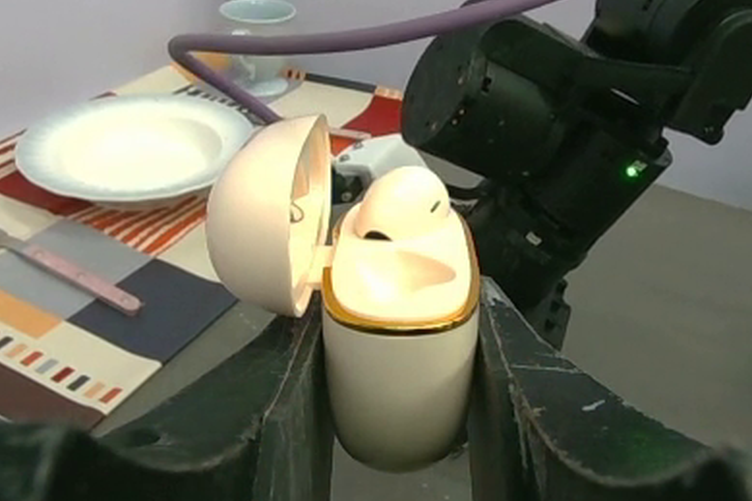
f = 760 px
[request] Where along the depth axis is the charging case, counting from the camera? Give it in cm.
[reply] 10.1 centimeters.
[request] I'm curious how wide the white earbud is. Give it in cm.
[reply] 1.3 centimeters.
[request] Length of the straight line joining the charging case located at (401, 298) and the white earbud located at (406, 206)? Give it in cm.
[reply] 1.8 centimeters.
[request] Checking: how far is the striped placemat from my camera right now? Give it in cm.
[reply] 50.9 centimeters.
